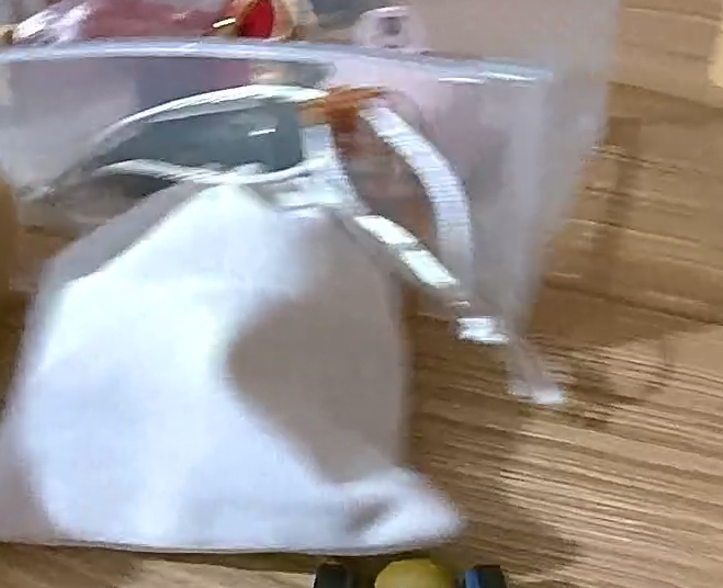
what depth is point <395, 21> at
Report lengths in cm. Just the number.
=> 20.8
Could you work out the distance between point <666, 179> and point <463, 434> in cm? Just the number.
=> 15.3
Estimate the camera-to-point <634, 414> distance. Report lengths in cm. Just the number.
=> 15.5
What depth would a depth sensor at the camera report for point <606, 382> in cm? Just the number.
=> 16.3
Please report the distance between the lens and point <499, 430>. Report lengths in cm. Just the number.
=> 15.3
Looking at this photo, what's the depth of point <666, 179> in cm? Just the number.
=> 24.3
